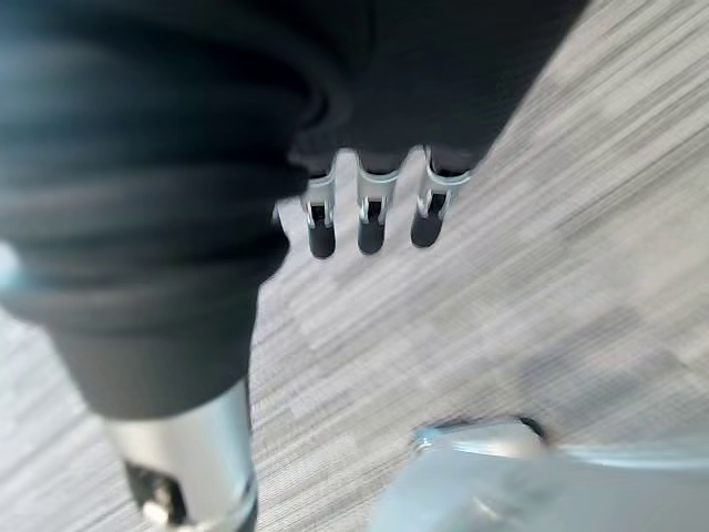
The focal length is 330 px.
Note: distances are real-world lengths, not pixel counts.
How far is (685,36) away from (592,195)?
0.284 metres

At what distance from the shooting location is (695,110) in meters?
0.447

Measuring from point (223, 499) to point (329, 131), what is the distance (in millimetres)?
80

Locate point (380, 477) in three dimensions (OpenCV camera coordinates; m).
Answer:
(0.052, 0.309, 0.524)

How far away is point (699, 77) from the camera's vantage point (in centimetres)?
45.2

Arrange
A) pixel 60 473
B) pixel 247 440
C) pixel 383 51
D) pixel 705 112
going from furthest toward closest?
pixel 60 473
pixel 705 112
pixel 247 440
pixel 383 51

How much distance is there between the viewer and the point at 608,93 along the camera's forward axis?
496 mm

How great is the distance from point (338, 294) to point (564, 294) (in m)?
0.350

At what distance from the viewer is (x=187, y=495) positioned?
0.068 m

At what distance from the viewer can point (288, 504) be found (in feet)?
1.885

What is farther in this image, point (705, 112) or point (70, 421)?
point (70, 421)

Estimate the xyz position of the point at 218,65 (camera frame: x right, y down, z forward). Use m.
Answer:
(-0.015, -0.024, 0.038)

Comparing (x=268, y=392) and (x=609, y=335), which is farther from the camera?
(x=268, y=392)

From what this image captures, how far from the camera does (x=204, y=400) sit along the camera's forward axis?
0.062m

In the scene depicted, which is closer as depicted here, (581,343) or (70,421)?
(581,343)

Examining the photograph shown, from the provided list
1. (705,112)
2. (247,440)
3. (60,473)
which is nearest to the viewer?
(247,440)

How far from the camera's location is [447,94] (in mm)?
66

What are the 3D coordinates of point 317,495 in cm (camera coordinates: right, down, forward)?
(-5.0, 36.0, 55.8)

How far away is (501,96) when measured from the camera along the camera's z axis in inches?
2.89

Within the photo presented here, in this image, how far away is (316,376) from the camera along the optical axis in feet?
1.948

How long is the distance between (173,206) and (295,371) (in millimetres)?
596

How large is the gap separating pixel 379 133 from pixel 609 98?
621 millimetres

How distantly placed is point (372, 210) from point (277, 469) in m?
0.577
